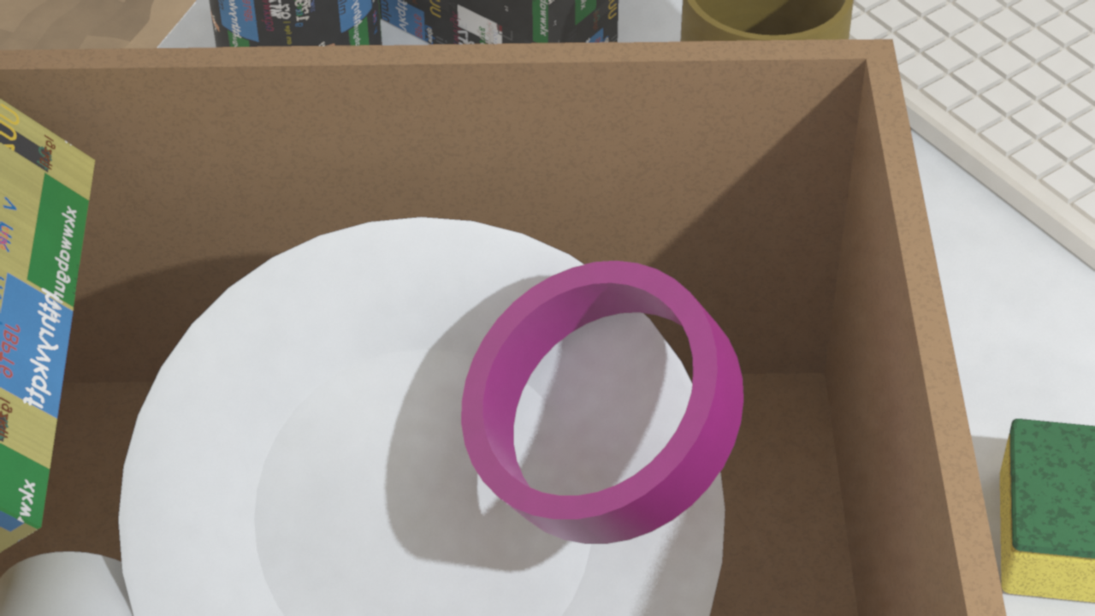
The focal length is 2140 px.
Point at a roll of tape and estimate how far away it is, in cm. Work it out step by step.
Location: (537, 337)
Edge pixels: (507, 504), (698, 302)
Size in the image = √((698 - 507)² + (504 - 302)²) = 278 px
True size ≈ 9.1 cm
Depth = focal length · true size / size in the image = 2140 · 9.1 / 278 = 70.1 cm
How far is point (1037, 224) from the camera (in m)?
0.943
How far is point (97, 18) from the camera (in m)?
2.015
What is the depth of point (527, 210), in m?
0.813
